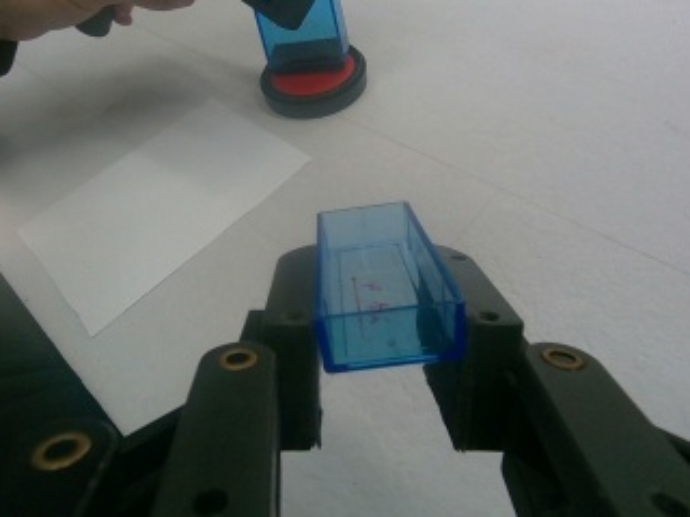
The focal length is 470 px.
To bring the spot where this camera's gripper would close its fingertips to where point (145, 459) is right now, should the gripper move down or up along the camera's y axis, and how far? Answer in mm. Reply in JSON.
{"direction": "down", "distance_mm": 21}

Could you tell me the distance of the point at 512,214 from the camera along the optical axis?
0.748 ft

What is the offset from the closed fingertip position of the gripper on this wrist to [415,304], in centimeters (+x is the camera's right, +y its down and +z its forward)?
(0.7, 0.1, -3.3)

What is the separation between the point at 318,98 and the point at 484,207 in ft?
0.402

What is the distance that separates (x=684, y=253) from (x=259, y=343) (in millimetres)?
205

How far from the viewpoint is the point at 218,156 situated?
0.929 feet

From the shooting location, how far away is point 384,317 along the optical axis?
0.255 ft

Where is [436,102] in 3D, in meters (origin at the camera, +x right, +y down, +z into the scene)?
(0.055, -0.094, 0.285)

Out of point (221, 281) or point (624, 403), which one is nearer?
point (624, 403)

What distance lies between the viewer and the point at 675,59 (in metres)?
0.277

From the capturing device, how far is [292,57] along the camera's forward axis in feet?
0.947

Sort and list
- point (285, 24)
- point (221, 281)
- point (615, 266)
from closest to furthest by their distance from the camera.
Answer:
point (615, 266) < point (221, 281) < point (285, 24)

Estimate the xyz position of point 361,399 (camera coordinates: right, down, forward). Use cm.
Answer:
(0.6, 5.6, 18.5)

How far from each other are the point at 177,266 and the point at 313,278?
16.5 cm

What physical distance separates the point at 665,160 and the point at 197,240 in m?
0.239

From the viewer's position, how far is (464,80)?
29.3cm

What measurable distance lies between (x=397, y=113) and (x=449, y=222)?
3.56 inches

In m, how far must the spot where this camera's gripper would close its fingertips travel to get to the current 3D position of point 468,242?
0.122

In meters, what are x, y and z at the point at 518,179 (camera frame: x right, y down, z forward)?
(0.088, -0.040, 0.240)

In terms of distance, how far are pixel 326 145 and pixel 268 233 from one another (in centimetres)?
6.9

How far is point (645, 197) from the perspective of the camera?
22.4 centimetres

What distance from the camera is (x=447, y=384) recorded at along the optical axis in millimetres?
83

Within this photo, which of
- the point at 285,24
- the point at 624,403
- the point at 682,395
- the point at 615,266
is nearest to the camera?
the point at 624,403

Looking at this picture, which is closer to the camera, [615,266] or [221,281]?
[615,266]

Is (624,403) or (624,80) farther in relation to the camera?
(624,80)

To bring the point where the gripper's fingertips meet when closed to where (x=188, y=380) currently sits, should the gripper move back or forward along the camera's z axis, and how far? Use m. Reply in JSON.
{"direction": "forward", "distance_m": 0.087}

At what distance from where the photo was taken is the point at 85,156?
0.989ft
